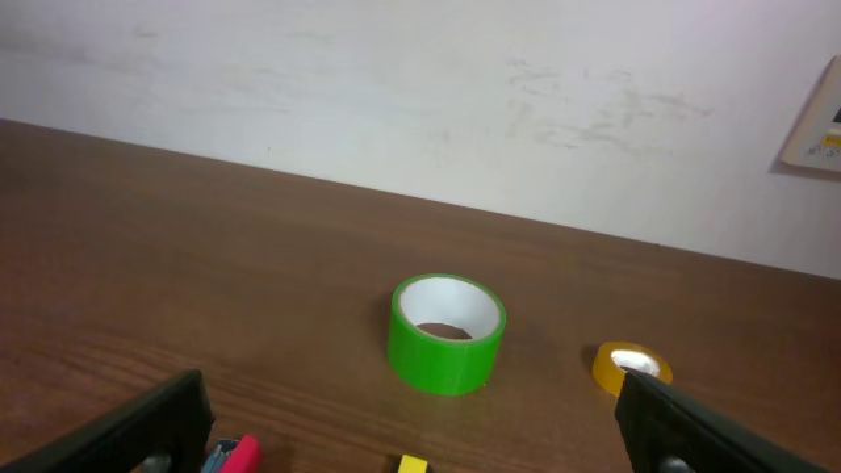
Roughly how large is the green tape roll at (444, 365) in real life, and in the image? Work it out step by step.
Real size ≈ 9.9 cm
Edges: (428, 392), (457, 276)
Size in the image = √((457 - 428)² + (392 - 276)²) = 120 px
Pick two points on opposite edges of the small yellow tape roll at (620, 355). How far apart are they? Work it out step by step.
Real size ≈ 6.0 cm
Edges: (592, 374), (660, 357)
Size in the image = √((660 - 592)² + (374 - 357)²) = 70 px
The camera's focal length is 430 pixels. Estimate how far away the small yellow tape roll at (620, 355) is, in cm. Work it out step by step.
Distance = focal length × real size / size in the image = 430 × 6.0 / 70 = 36.9 cm
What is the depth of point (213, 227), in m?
0.492
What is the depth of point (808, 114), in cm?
49.0
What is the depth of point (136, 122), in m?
0.680
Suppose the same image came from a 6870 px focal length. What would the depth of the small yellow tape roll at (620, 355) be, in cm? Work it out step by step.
Distance = focal length × real size / size in the image = 6870 × 6.0 / 70 = 588.9 cm
